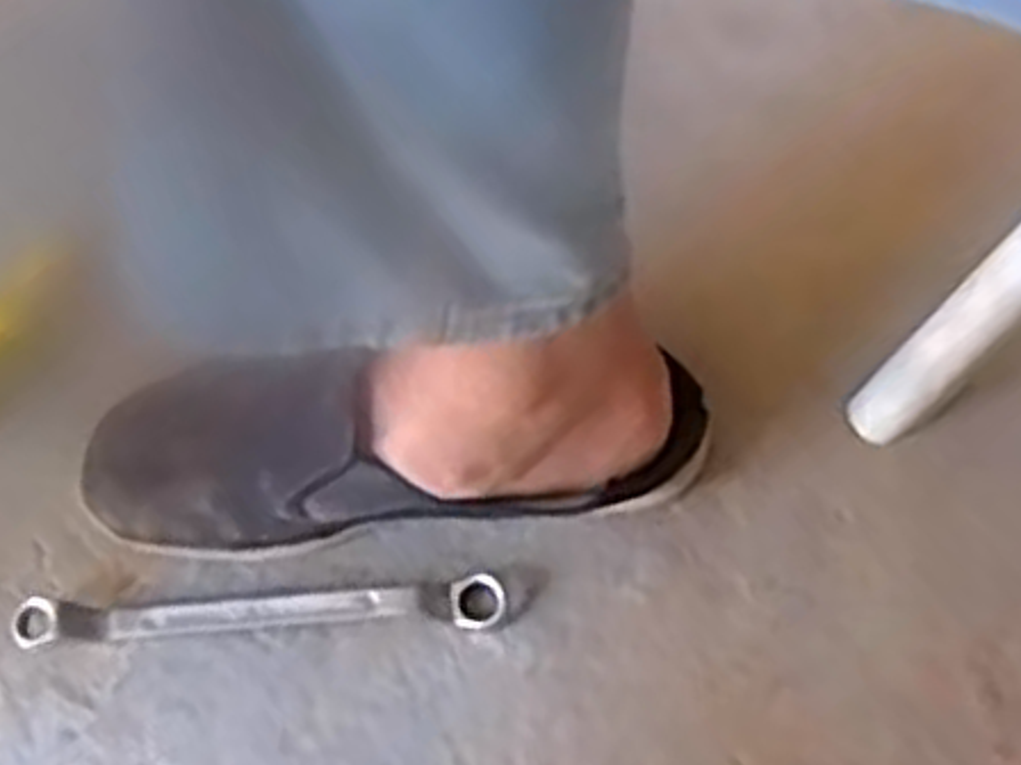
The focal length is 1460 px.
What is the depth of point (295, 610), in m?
0.58
